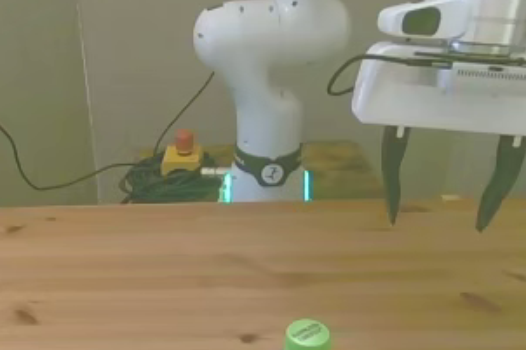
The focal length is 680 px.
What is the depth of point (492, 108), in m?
0.62
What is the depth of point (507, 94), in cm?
61.3
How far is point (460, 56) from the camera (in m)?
0.60
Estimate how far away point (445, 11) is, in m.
0.58
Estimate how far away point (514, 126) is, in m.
0.62
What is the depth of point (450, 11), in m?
0.58
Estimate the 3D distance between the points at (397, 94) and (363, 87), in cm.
3.3
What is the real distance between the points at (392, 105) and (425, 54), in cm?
5.2
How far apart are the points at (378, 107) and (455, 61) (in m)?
0.07
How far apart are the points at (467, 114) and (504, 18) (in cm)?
8.9
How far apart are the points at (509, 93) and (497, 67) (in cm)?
2.7
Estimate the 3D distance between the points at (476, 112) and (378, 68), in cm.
9.9
